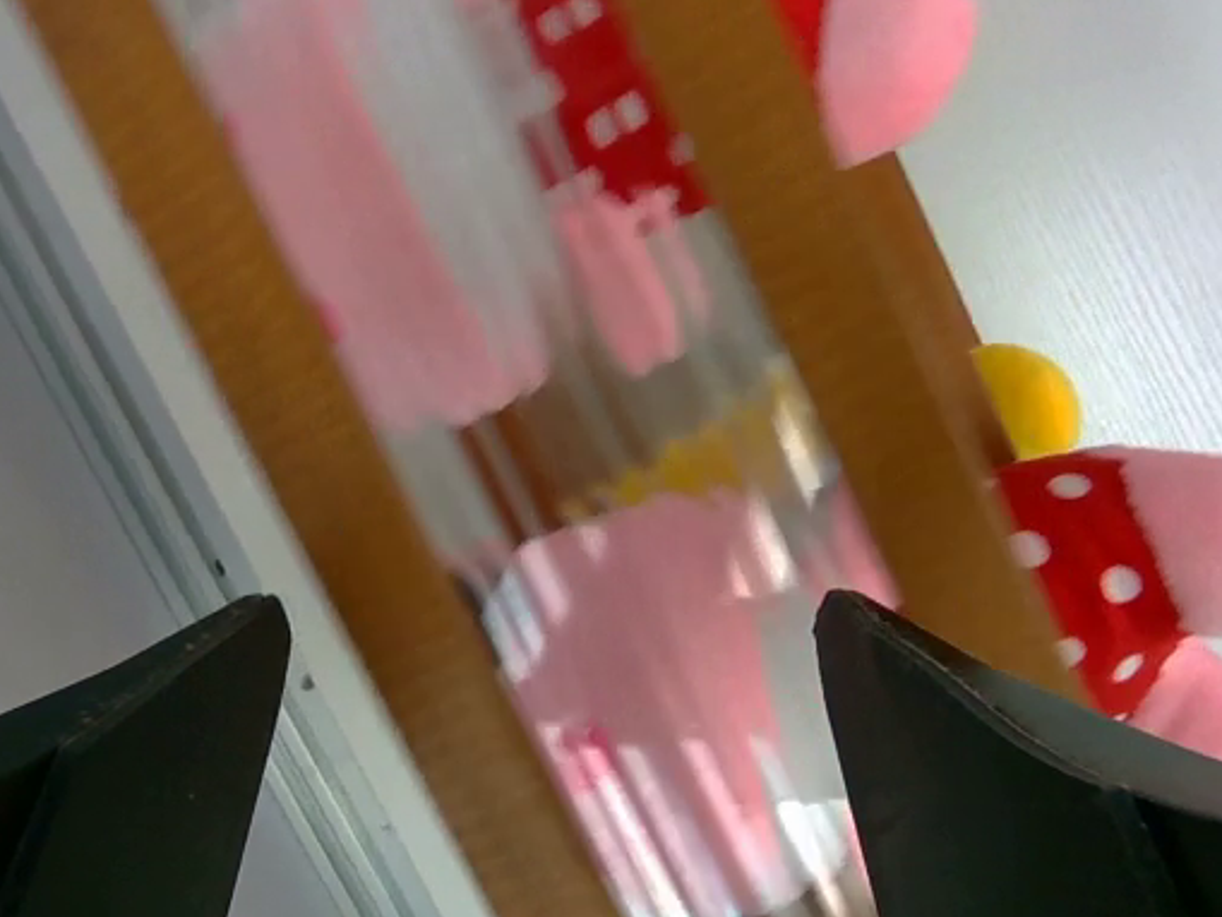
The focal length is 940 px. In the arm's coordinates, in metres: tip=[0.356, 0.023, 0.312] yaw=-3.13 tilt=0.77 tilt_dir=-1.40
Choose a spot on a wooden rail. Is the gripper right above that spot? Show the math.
Wooden rail: at (327, 498)
Spot straight below the gripper: (557, 607)
Gap right in the picture ≈ -0.037 m
Gap up in the picture ≈ 0.018 m
Picture right, in the arm's axes = (cos(yaw), sin(yaw)) = (cos(-3.13), sin(-3.13)) = (-1.000, -0.012)
Picture up, in the arm's axes = (-sin(yaw), cos(yaw)) = (0.012, -1.000)
Move = gap right * picture right + gap up * picture up = -0.037 * (-1.000, -0.012) + 0.018 * (0.012, -1.000) = (0.037, -0.018) m
Target = tip + move = (0.356, 0.023) + (0.037, -0.018) = (0.393, 0.005) m
Distance to move = sqrt(0.037^2 + (-0.018)^2) = 0.041 m
Lined up (within 0.02 m)? 0.041 >= 0.02, so no
